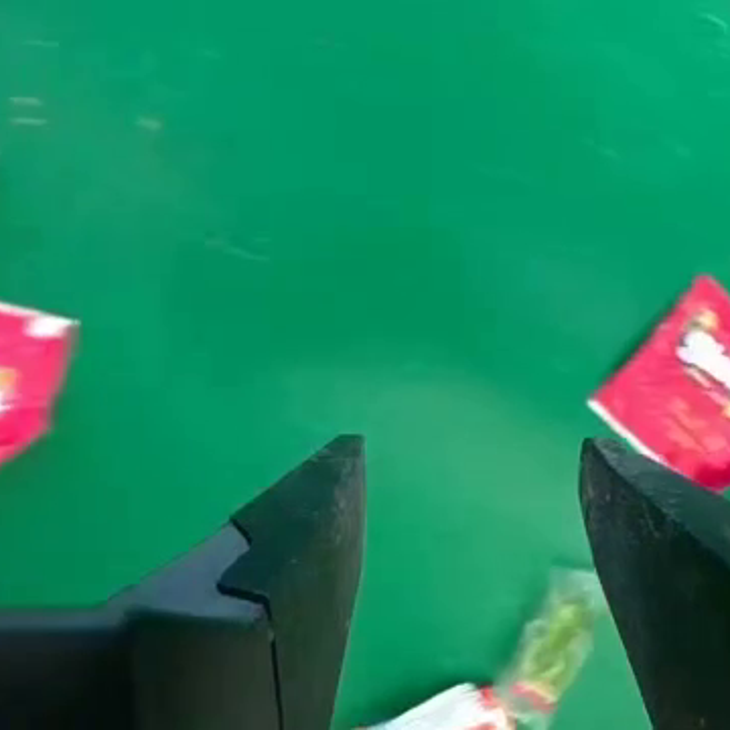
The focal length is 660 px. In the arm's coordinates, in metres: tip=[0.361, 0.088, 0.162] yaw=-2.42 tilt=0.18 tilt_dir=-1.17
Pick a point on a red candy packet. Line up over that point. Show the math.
Red candy packet: pixel (706, 382)
Going straight down, the gripper lands at: (432, 330)
Offset right in the picture ≈ 0.118 m
Offset up in the picture ≈ -0.024 m
Picture right, in the arm's axes = (cos(yaw), sin(yaw)) = (cos(-2.42), sin(-2.42)) = (-0.751, -0.661)
Picture up, in the arm's axes = (-sin(yaw), cos(yaw)) = (0.661, -0.751)
Move = offset right × picture right + offset up × picture up = 0.118 × (-0.751, -0.661) + (-0.024) × (0.661, -0.751) = (-0.104, -0.060) m
New position = tip + move = (0.361, 0.088) + (-0.104, -0.060) = (0.257, 0.028) m
Distance to move = √((-0.104)² + (-0.060)²) = 0.120 m
Already lined up (within 0.02 m)? 0.120 ≥ 0.02, so no
